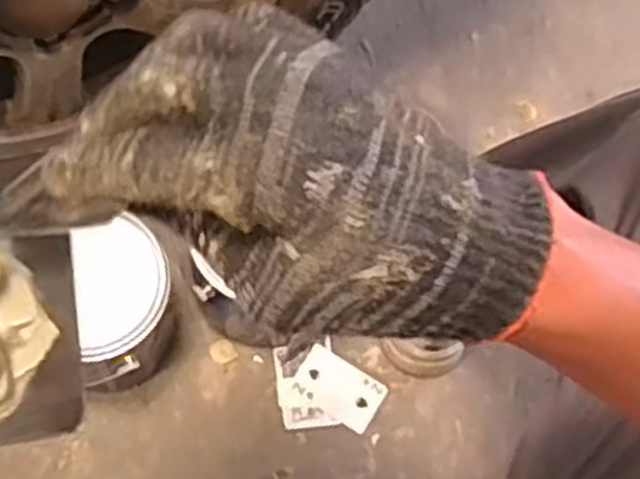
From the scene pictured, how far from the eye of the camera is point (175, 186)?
261mm

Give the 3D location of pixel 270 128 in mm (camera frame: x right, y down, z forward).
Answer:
(-15, -32, 255)

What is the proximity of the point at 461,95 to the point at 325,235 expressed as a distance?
33.47 inches

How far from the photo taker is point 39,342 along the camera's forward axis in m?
0.277

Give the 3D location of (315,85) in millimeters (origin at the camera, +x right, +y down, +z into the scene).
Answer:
(-2, -46, 267)

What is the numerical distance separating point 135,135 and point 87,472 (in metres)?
0.661

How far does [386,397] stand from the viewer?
3.022ft

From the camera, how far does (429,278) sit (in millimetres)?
273

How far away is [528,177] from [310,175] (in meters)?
0.089

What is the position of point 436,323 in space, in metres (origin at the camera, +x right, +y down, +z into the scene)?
(0.034, 0.026, 0.285)

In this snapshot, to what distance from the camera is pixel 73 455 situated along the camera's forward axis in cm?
85.2

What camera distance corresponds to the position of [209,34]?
0.915ft

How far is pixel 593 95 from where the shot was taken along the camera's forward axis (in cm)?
109.6

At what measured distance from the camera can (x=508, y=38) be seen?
1.117 meters

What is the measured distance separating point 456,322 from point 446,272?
19 mm

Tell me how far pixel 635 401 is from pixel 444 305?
8.2cm

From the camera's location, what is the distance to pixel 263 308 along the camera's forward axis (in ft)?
0.916
